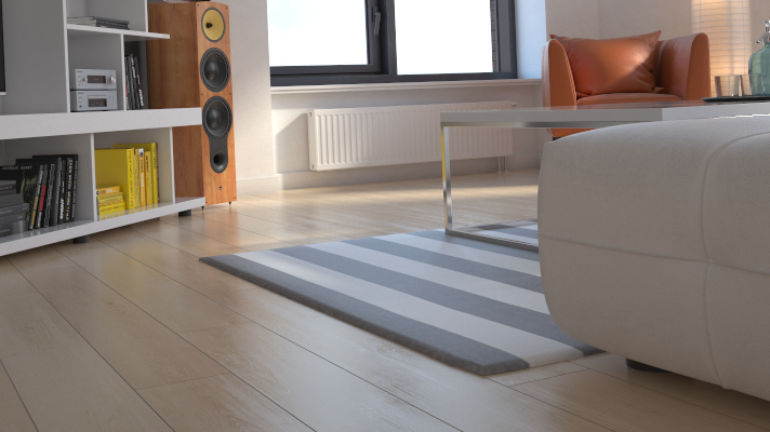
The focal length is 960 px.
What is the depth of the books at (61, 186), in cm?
373.8
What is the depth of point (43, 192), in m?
3.544
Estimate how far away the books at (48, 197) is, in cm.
364.4
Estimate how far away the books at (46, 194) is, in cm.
361.5
